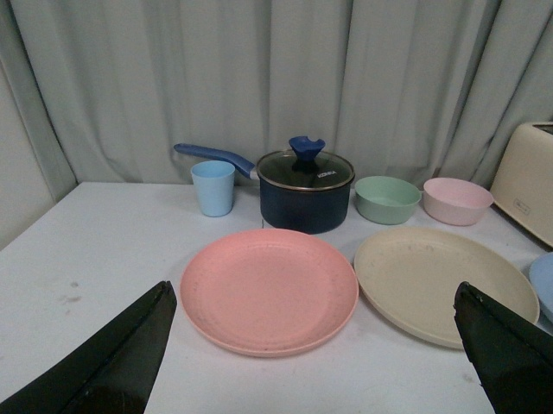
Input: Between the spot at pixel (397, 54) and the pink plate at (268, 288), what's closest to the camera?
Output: the pink plate at (268, 288)
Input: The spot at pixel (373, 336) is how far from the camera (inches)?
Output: 15.9in
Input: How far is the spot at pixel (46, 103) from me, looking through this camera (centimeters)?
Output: 61.9cm
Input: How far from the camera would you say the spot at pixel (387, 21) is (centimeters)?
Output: 52.9cm
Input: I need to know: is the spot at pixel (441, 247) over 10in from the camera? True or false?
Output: true
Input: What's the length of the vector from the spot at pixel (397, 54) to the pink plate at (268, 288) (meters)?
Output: 0.424m
